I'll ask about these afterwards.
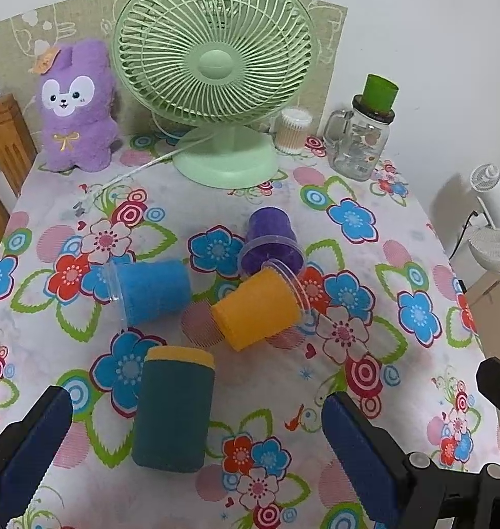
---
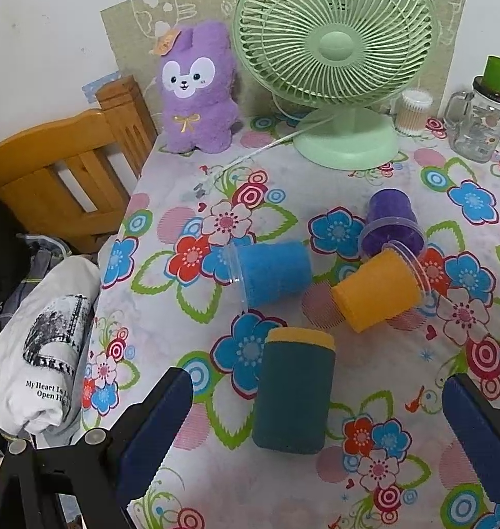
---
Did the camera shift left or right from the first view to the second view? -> left
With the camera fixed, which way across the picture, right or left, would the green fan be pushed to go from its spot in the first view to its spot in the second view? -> right
